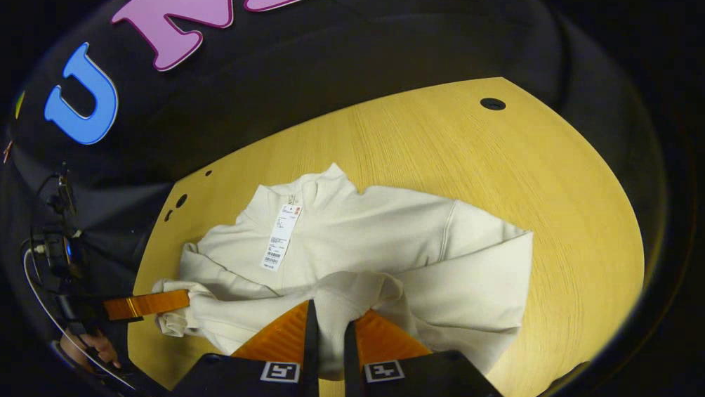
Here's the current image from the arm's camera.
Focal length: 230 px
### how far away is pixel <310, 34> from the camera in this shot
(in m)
0.287 m.

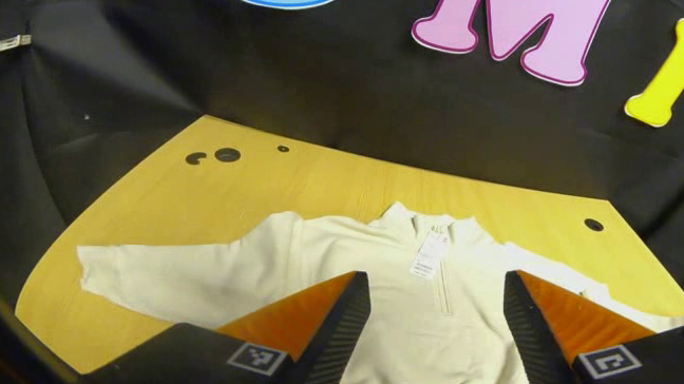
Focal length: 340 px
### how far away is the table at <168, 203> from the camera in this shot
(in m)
0.552 m.

